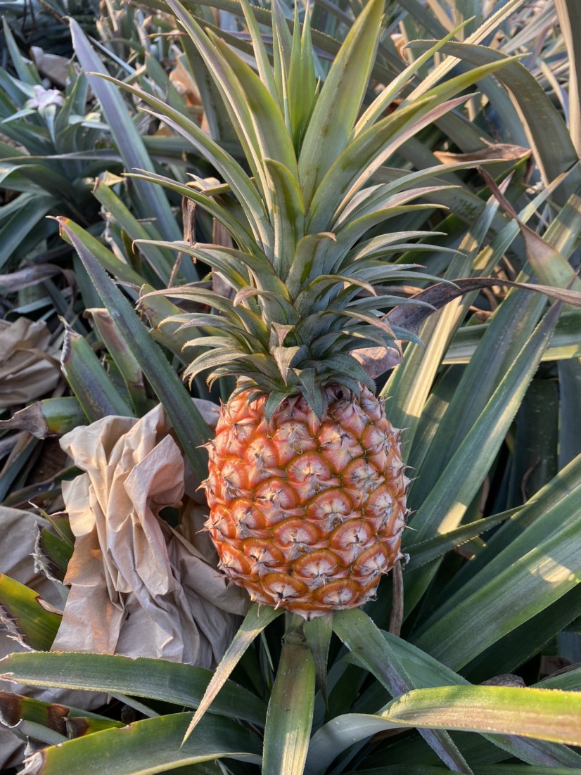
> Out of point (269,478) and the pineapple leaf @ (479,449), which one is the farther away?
the pineapple leaf @ (479,449)
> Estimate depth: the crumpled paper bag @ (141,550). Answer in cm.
53.4 centimetres
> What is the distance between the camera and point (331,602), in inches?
19.0 inches
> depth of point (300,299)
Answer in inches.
18.5 inches
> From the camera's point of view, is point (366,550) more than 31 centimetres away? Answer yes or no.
yes
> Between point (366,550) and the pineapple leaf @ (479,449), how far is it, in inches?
5.0 inches
